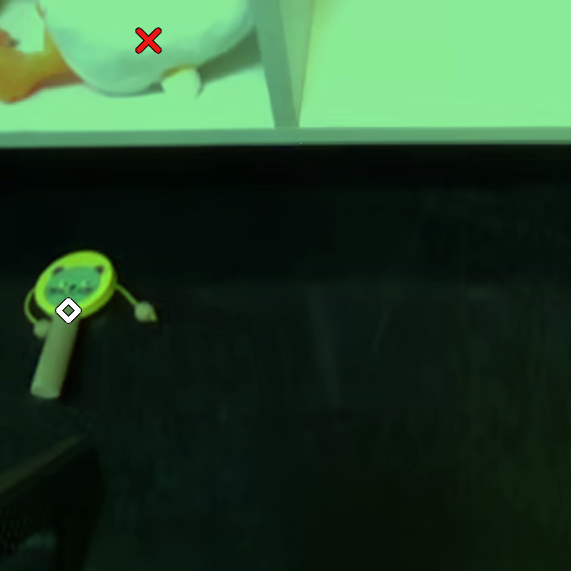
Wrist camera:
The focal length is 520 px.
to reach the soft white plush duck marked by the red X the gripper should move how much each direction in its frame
Left by 4.4 inches, up by 2.5 inches and forward by 9.1 inches.
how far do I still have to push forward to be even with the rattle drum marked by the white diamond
~8.2 inches.
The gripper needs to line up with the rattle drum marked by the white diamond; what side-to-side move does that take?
Left by 7.1 inches.
